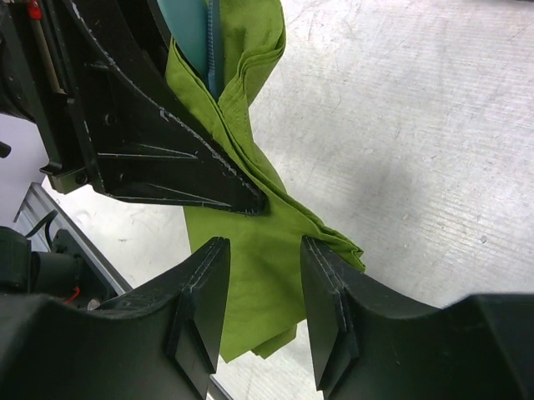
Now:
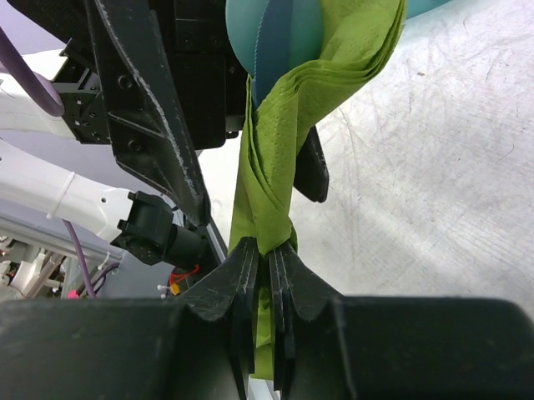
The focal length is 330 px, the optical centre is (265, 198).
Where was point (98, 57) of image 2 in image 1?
moved
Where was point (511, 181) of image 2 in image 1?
[344, 129]
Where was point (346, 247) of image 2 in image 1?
hidden
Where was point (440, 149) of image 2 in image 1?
[284, 111]
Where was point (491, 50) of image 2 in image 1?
[307, 12]
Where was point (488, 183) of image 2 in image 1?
[328, 135]
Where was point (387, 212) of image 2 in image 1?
hidden
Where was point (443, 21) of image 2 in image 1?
out of view
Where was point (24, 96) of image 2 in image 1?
out of view
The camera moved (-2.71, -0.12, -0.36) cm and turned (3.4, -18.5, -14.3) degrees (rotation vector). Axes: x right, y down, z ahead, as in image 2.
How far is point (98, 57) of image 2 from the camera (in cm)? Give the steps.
In image 1: it moved, so can't triangulate
Depth ≈ 13.9 cm
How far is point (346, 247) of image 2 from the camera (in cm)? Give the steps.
In image 1: hidden, so can't triangulate
Depth ≈ 35.7 cm
